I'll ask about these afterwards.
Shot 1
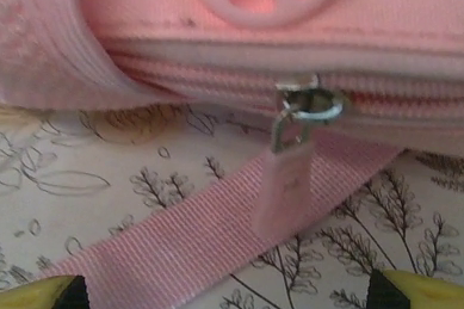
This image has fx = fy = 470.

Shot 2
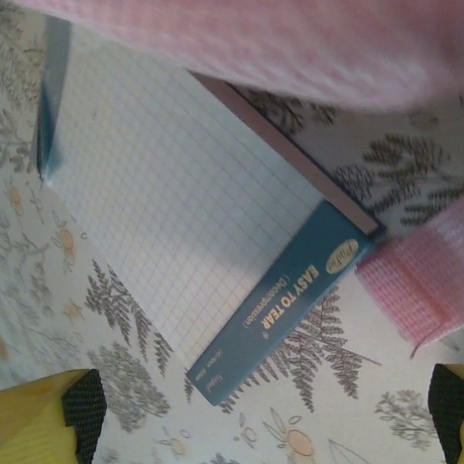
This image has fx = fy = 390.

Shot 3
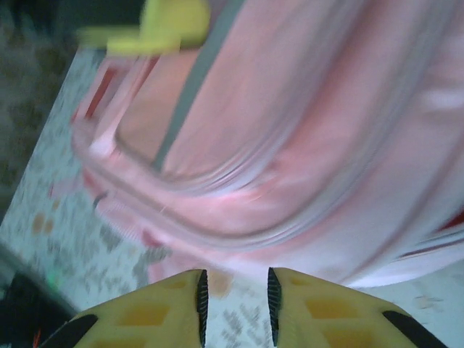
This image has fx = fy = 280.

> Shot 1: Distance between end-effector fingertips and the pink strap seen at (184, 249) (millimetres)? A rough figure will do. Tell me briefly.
About 26 millimeters.
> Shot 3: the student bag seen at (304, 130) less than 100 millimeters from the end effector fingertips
yep
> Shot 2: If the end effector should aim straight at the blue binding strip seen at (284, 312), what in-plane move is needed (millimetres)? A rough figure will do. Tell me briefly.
The offset is 5 millimeters right and 5 millimeters up.
